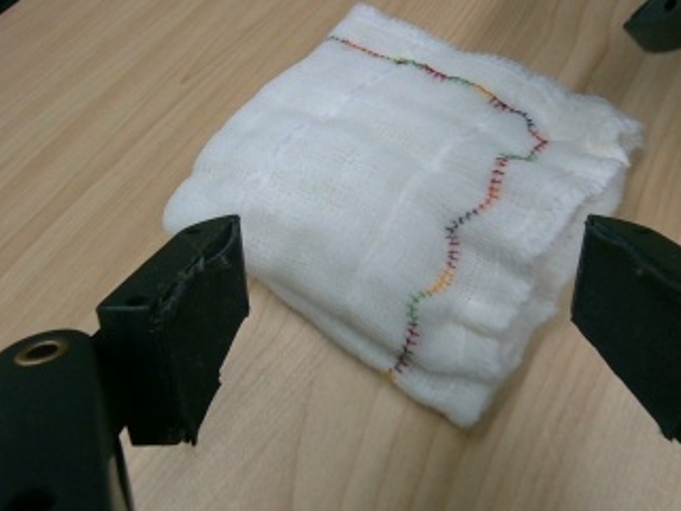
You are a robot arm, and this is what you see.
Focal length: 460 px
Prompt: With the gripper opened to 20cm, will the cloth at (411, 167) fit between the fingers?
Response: Yes.

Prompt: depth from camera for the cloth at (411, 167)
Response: The depth is 16.3cm.

